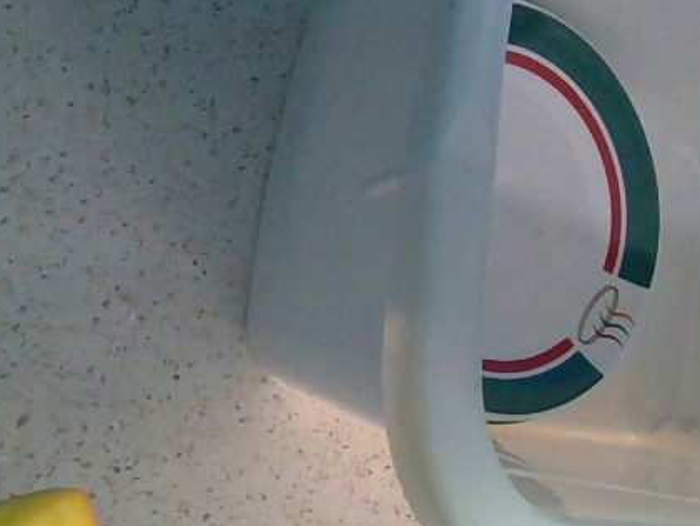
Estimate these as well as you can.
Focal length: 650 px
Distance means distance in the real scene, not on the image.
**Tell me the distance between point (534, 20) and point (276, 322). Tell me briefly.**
~176 mm

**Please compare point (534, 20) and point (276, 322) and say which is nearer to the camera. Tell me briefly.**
Point (276, 322), I think.

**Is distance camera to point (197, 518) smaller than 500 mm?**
Yes.

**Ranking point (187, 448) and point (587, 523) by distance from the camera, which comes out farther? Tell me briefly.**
Point (187, 448), I'd say.

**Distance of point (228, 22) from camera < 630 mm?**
Yes.

